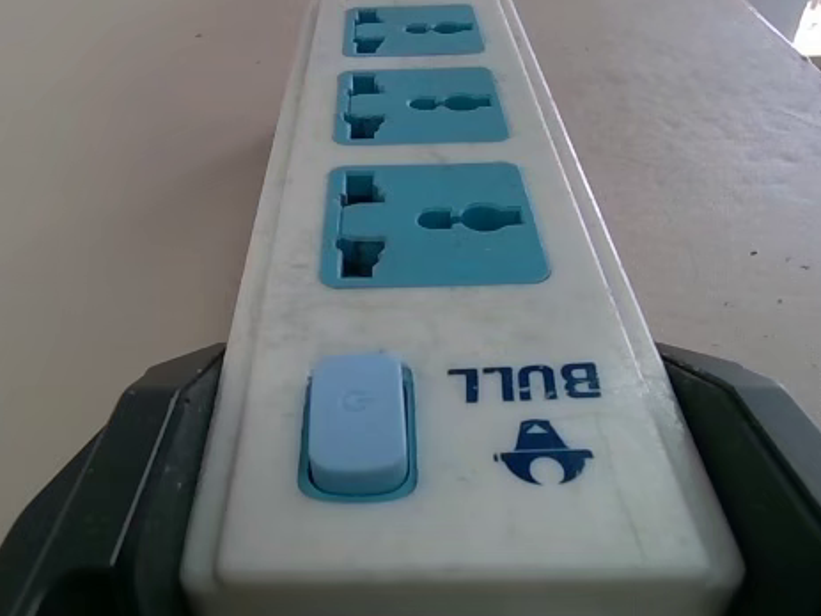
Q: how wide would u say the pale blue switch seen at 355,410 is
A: 10 millimeters.
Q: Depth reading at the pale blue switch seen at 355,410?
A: 75 millimeters.
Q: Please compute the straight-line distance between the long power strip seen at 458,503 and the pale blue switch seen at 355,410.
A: 14 millimeters.
